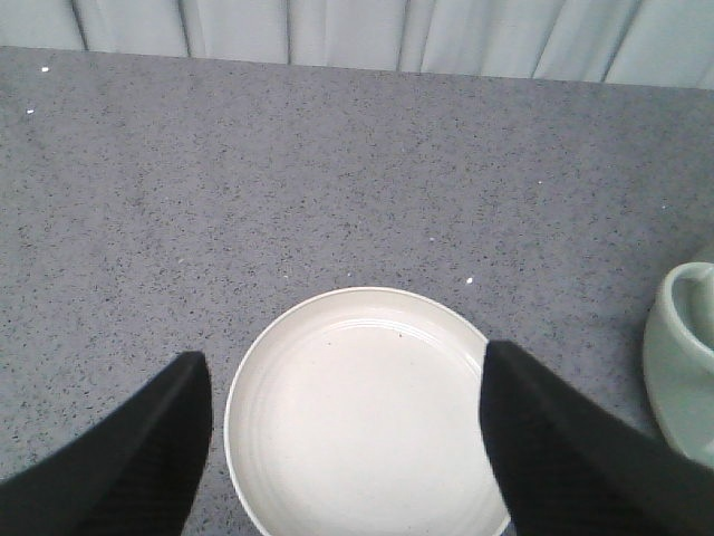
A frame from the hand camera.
**What's the z-distance of the white plate near 368,424 from the camera? Round it. Say it as you would aloud.**
thirty-seven centimetres

**How far back from the lens is the spot at 321,395? Round it. Say it as you would aloud.**
thirty-nine centimetres

**Would you say the spot at 17,485 or the spot at 199,316 is farther from the camera?**
the spot at 199,316

**What distance separates the spot at 567,191 from the camera? Round it. Say it as you would aloud.**
fifty-three centimetres

**Which object has the greater depth, the spot at 37,254 or the spot at 546,403?**
the spot at 37,254

**What's the distance from my viewpoint to the spot at 524,374? Round it. Say it as you would aloud.**
ten centimetres

**Next, the distance between the spot at 321,395 and the white plate near 368,424. Round it. Say it as you would aloud.**
four centimetres

**Measure the spot at 37,254 to the spot at 17,485, straight line. Round it. Say it as you would aloud.**
forty-five centimetres

